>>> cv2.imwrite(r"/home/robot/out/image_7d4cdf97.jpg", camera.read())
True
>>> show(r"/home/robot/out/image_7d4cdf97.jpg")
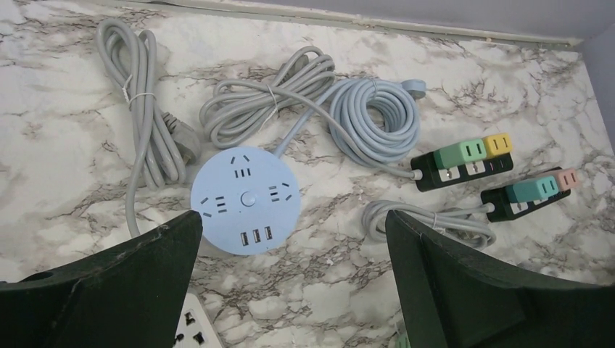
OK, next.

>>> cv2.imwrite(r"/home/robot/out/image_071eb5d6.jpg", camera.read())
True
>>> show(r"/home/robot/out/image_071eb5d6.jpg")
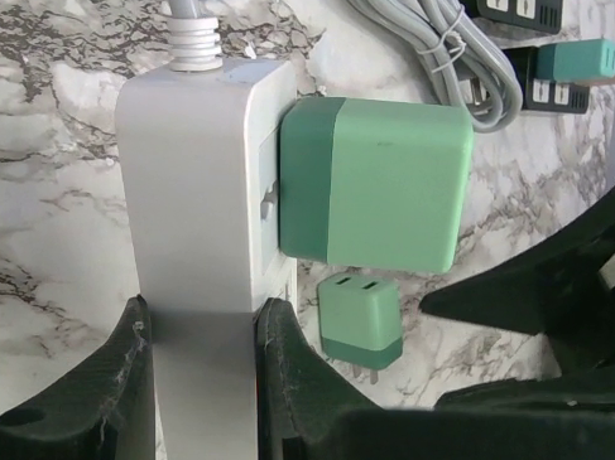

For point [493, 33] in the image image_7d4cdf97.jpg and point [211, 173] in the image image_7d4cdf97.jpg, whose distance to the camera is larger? Looks like point [493, 33] in the image image_7d4cdf97.jpg.
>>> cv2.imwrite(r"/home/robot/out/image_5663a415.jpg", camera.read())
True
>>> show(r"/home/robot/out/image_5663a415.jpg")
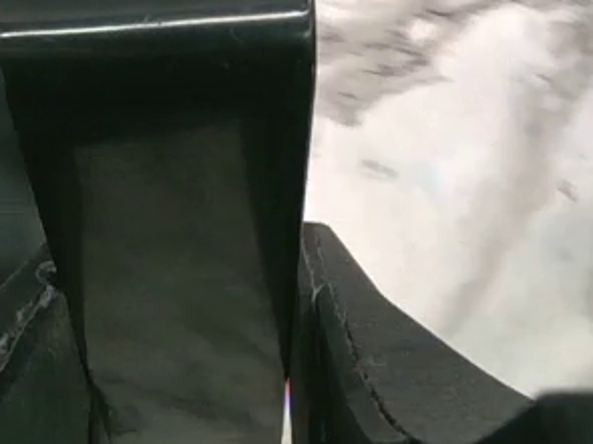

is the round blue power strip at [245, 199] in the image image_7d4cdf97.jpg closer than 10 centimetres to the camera no
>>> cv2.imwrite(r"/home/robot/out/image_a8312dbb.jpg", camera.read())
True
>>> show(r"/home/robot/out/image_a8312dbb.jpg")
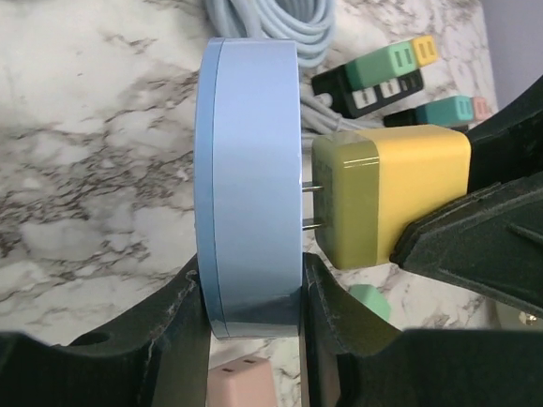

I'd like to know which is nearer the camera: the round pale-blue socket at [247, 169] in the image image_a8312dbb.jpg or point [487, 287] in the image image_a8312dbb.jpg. I'd say the round pale-blue socket at [247, 169] in the image image_a8312dbb.jpg.
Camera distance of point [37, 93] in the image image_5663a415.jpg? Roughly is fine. Point [37, 93] in the image image_5663a415.jpg sits about 8 centimetres away.
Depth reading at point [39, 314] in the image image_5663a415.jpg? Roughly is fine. Its depth is about 10 centimetres.
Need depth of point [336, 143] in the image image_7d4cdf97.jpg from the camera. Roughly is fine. The depth is 38 centimetres.
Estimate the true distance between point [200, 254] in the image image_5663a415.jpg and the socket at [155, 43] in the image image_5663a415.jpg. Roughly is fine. Close to 3 centimetres.
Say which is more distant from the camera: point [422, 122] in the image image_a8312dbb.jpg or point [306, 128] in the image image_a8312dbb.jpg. I think point [422, 122] in the image image_a8312dbb.jpg.
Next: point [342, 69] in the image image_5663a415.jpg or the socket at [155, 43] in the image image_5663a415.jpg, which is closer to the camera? Looks like the socket at [155, 43] in the image image_5663a415.jpg.
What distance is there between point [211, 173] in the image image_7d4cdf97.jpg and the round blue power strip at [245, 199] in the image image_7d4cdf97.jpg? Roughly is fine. roughly 4 centimetres
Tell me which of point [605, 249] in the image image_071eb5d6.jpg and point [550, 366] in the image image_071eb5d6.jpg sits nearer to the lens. Point [605, 249] in the image image_071eb5d6.jpg is closer.
